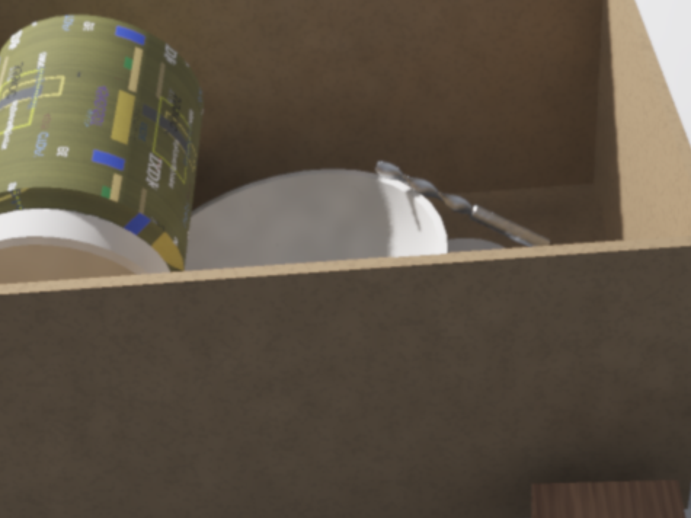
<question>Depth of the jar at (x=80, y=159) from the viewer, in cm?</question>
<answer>about 39.8 cm</answer>
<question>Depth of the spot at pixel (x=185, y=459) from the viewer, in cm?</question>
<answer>about 38.6 cm</answer>
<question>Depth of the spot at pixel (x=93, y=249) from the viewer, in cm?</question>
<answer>about 38.4 cm</answer>
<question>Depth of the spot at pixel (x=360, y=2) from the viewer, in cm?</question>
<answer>about 49.6 cm</answer>
